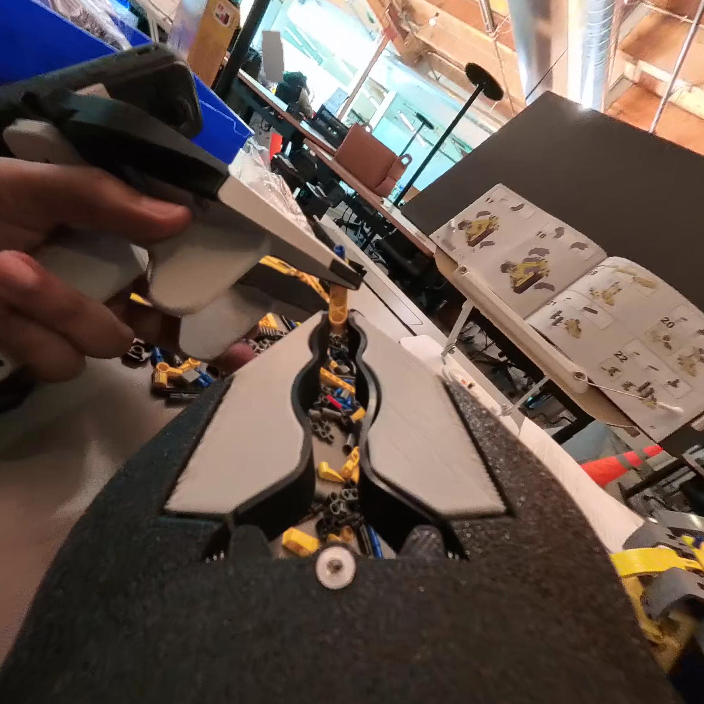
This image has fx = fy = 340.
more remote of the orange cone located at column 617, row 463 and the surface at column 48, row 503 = orange cone located at column 617, row 463
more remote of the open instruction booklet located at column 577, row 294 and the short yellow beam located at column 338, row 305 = open instruction booklet
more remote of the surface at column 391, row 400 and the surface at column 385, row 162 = surface at column 385, row 162
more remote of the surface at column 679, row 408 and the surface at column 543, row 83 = surface at column 543, row 83
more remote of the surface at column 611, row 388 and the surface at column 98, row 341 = surface at column 611, row 388
